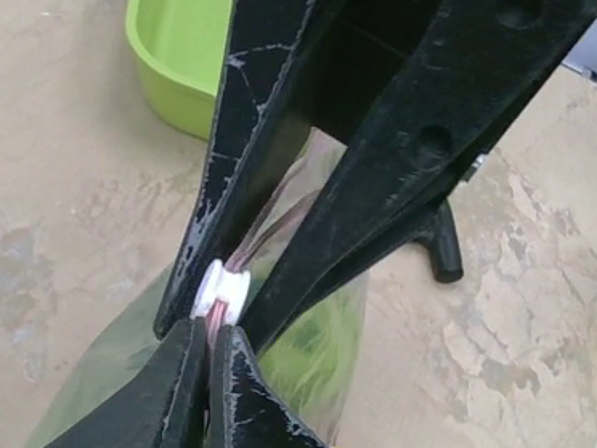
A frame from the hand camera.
Input: What's the depth of point x=345, y=402 in this frame? (Unit: meters) Round it. Return JSON.
Output: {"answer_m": 0.48}
Input: In terms of distance from the camera, does point x=5, y=440 exceed point x=68, y=273? Return JSON.
Output: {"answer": false}
Input: dist point x=345, y=402 to point x=68, y=273? (Unit: meters) Round it. Return JSON.
Output: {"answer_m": 0.21}
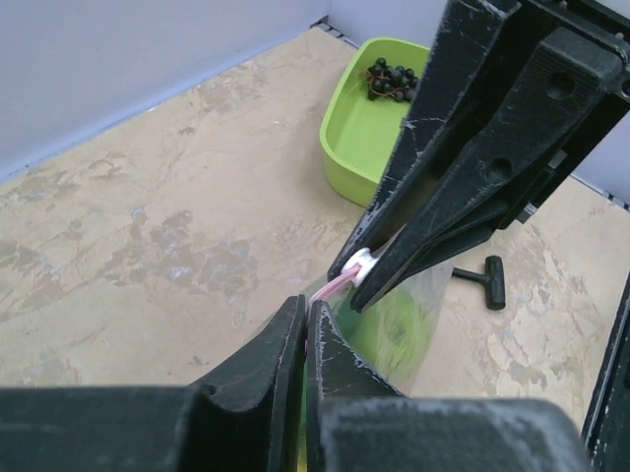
Input: What's the depth of point x=617, y=101 in this frame? (Unit: meters) Round it. Return JSON.
Output: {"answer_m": 0.14}
Input: In terms of distance from the camera, does point x=546, y=174 exceed point x=433, y=338? Return JSON.
Output: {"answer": false}
Input: dist point x=546, y=174 to point x=598, y=60? (Unit: meters) Round it. Return JSON.
Output: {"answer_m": 0.05}
